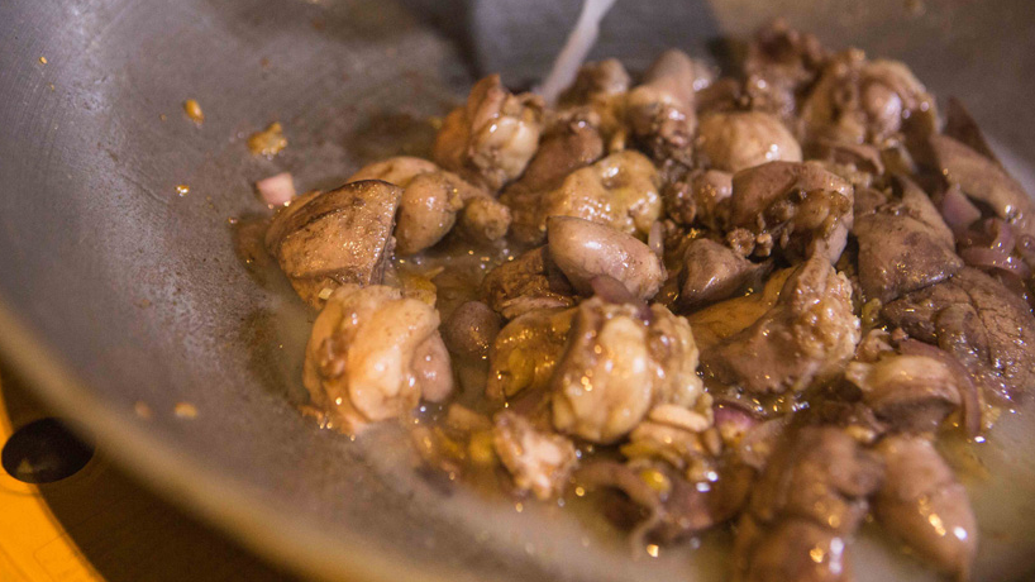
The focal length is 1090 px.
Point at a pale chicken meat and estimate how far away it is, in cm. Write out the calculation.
Pixel: (792, 335)
Endpoints: (725, 383), (850, 290)
Size in pixels = sqrt((850 - 725)^2 + (383 - 290)^2) = 156 px
True size: about 4.6 cm
Depth = focal length * true size / size in pixels = 1090 * 4.6 / 156 = 32.1 cm
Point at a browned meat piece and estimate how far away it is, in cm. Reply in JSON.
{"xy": [976, 328], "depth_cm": 33.6}
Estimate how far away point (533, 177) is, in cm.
39.7
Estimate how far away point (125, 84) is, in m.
0.359
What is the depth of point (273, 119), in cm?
40.7
